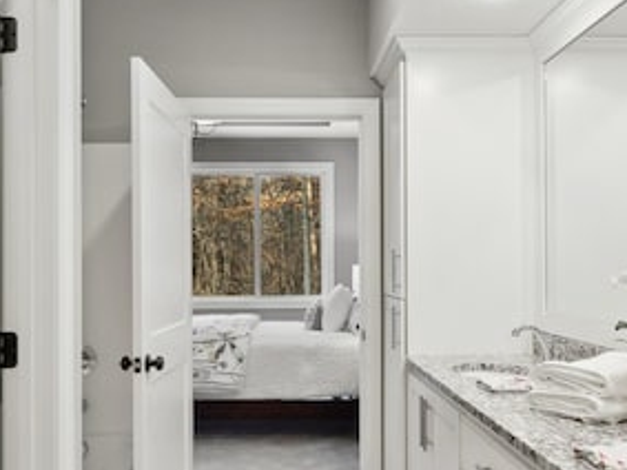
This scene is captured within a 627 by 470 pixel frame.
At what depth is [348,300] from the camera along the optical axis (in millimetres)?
5359

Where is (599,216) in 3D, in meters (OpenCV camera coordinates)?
(0.96, -0.06, 2.31)

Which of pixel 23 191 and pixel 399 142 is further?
pixel 399 142

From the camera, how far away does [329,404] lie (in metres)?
4.89

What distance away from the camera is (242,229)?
7.05m

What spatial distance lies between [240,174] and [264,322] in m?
1.63

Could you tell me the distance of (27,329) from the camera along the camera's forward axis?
152 cm

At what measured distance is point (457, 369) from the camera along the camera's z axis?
2.51 m

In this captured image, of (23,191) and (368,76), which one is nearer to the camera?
(23,191)

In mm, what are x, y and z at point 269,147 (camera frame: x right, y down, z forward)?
(-451, -882, 7066)

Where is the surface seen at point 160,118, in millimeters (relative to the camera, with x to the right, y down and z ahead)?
(-591, -446, 2689)

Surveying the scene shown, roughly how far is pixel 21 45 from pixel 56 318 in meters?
0.62

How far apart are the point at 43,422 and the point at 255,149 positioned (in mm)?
5672

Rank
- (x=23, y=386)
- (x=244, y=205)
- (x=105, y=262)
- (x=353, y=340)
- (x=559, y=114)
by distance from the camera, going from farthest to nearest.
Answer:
1. (x=244, y=205)
2. (x=353, y=340)
3. (x=105, y=262)
4. (x=559, y=114)
5. (x=23, y=386)

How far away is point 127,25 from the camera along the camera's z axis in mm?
3339

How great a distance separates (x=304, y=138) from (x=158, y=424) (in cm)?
484

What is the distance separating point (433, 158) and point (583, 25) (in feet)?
2.43

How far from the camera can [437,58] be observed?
2835 mm

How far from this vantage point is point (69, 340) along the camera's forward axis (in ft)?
5.47

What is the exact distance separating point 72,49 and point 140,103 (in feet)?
2.27

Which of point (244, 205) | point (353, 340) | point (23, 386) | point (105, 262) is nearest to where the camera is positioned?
point (23, 386)

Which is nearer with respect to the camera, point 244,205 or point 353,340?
point 353,340

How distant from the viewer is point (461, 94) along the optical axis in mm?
2843
